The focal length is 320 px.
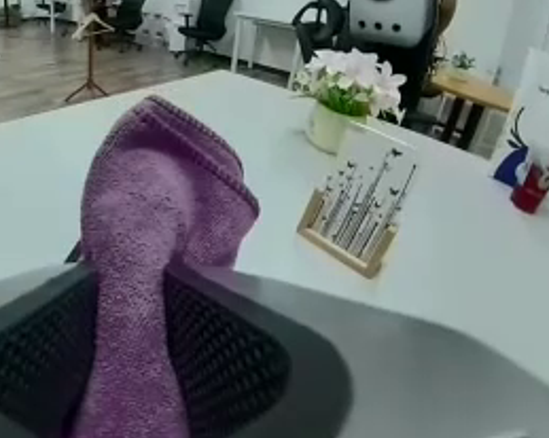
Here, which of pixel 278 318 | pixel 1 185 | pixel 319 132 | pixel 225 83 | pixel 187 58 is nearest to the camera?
pixel 278 318

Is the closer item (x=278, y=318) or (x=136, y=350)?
(x=278, y=318)

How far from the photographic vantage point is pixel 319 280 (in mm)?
378

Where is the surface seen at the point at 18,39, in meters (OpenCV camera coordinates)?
(-3.705, -2.594, 3.208)

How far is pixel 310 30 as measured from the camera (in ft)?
3.437

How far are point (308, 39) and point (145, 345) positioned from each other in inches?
44.58

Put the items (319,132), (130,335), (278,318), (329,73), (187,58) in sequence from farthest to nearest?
1. (187,58)
2. (319,132)
3. (329,73)
4. (130,335)
5. (278,318)

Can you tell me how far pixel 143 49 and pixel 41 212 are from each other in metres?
4.858

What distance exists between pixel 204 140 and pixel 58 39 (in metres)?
5.397

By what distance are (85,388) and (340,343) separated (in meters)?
0.084

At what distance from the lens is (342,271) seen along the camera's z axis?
400 millimetres

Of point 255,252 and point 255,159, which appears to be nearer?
point 255,252

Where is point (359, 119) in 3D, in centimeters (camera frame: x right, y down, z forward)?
(16.3, -17.3, 61.2)

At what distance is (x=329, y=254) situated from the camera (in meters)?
0.416

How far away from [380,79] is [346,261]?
31.8 centimetres

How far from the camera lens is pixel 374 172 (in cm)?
38.2

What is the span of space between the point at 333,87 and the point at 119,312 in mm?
564

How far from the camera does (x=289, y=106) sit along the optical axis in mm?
828

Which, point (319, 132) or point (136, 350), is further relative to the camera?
point (319, 132)

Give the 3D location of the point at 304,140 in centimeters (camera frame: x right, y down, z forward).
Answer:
(6.4, -15.3, 66.9)

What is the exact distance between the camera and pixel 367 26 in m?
1.177

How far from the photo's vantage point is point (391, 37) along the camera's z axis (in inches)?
46.73

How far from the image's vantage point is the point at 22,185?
12.51 inches
